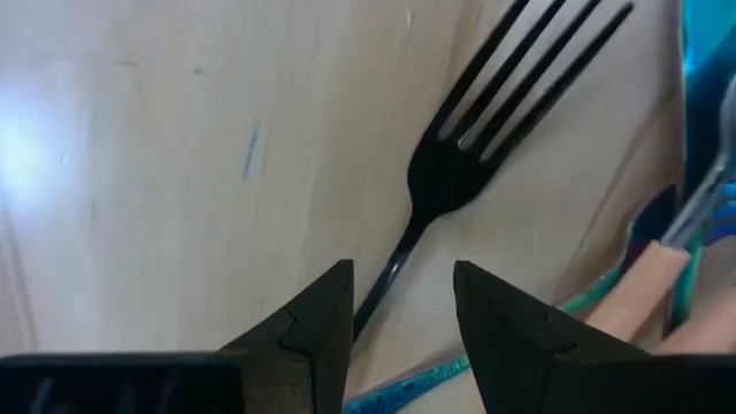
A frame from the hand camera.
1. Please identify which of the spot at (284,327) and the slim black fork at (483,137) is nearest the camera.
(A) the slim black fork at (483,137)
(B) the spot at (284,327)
B
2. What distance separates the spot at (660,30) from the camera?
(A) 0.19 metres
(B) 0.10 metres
B
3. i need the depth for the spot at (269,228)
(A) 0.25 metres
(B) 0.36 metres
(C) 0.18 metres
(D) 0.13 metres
D
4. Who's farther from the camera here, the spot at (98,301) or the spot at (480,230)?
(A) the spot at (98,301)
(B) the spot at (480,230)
A
